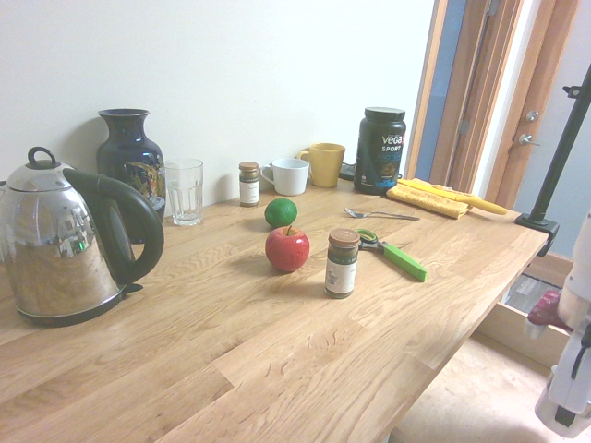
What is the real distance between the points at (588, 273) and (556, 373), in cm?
12.7
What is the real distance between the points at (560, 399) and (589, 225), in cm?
21.3
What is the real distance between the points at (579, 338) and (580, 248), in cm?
11.2
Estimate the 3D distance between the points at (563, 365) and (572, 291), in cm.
9.6
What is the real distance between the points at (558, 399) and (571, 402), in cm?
1.3
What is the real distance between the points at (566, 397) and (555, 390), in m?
0.01
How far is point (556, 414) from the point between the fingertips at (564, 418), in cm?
1.5
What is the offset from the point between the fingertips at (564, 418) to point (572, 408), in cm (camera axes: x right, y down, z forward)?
-7.0, -7.0, -10.5
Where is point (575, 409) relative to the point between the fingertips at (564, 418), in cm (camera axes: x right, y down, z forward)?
-6.7, -7.0, -10.8
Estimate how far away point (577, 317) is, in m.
0.46
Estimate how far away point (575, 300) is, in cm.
45.6
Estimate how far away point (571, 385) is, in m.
0.43
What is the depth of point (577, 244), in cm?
45.6
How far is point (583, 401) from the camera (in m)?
0.42
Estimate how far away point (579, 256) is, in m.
0.45
